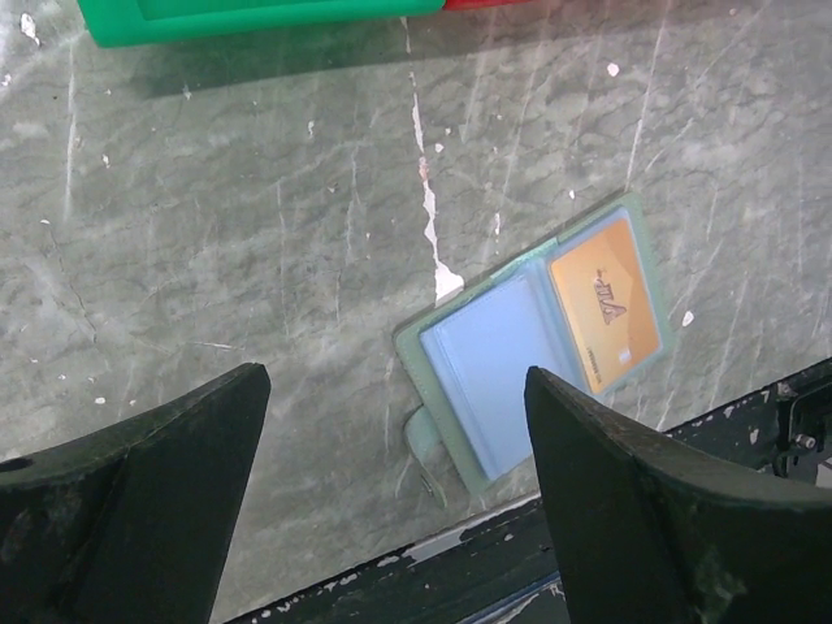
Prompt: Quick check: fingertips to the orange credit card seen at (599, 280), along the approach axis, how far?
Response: About 0.110 m along the axis.

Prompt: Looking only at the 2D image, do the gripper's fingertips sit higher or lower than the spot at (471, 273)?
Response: The gripper's fingertips are lower in the 2D image.

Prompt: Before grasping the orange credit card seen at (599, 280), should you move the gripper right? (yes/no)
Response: yes

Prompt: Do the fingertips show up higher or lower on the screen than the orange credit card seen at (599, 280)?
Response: In the picture, the fingertips appear lower than the orange credit card seen at (599, 280).

